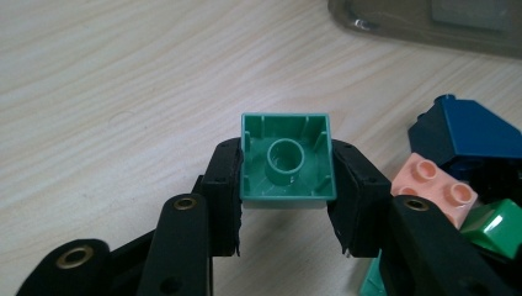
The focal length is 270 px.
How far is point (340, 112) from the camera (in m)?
0.158
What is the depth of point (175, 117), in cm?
15.7
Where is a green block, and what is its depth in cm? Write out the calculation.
Position in the image: (288, 186)
Edge pixels: (288, 114), (288, 207)
Size in the image = 207 - 114 = 93 px
Actual size: about 3.4 cm
Depth = focal length * actual size / size in the image = 270 * 3.4 / 93 = 9.9 cm
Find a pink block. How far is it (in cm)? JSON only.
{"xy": [421, 180], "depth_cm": 11.7}
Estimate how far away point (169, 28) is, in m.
0.189
